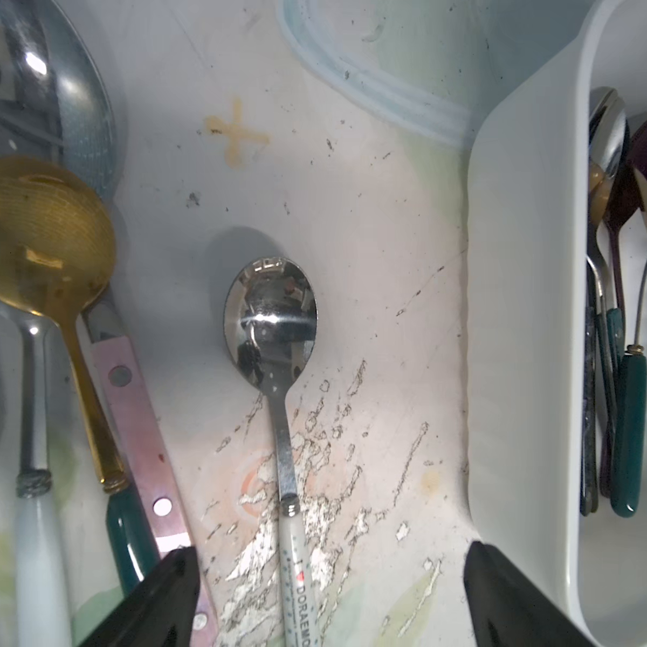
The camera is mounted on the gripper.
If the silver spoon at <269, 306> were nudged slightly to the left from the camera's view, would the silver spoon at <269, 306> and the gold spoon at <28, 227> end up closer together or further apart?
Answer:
Closer together.
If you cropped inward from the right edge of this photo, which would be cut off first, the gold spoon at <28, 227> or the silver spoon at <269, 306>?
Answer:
The silver spoon.
